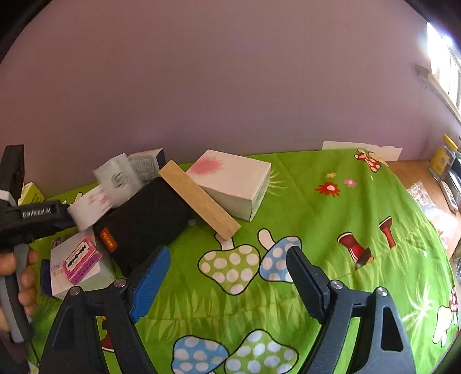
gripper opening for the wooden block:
22 millimeters
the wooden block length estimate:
96 millimeters
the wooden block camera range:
175 millimeters
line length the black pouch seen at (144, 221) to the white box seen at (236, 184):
98 millimeters
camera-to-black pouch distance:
150 millimeters
